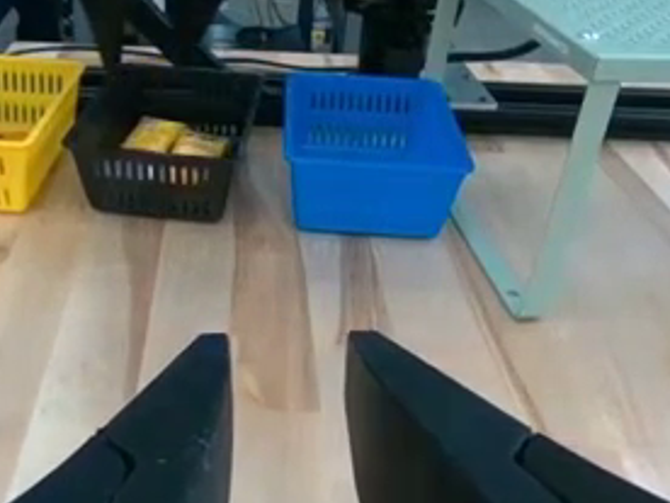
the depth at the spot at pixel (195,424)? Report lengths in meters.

It's roughly 0.077 m from the lens.

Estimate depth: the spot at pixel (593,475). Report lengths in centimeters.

It's about 7.1 cm away.

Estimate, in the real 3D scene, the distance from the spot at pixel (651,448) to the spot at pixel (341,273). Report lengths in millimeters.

About 183 mm apart.

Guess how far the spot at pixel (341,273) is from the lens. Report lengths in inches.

18.6 in from the camera.

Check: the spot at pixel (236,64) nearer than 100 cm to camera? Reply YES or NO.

YES

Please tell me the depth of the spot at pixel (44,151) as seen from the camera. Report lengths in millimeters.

496 mm.

